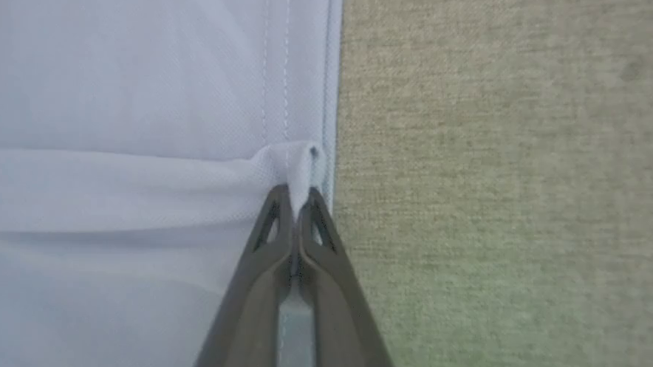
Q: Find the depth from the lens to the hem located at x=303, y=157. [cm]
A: 9.5 centimetres
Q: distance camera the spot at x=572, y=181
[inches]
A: 3.6 inches
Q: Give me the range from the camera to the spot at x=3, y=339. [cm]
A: 11.5 centimetres
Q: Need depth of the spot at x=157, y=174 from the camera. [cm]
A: 10.3 centimetres
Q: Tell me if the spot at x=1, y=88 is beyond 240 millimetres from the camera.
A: no
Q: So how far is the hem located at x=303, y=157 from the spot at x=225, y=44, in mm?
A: 41 millimetres
